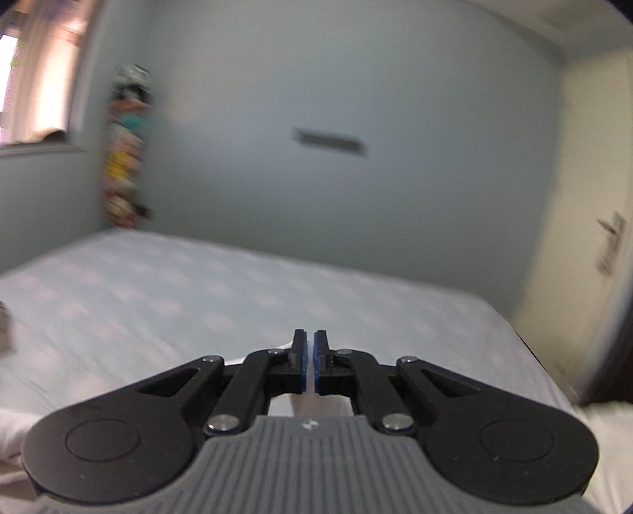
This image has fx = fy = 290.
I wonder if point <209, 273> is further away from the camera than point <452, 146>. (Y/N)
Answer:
N
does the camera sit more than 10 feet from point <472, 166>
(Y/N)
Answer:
N
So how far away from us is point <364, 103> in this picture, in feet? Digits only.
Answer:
5.4
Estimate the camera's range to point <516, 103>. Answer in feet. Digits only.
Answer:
4.7
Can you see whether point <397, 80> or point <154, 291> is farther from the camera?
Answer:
point <397, 80>
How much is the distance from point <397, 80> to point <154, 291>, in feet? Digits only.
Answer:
5.8
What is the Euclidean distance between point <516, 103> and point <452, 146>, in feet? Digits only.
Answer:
2.1
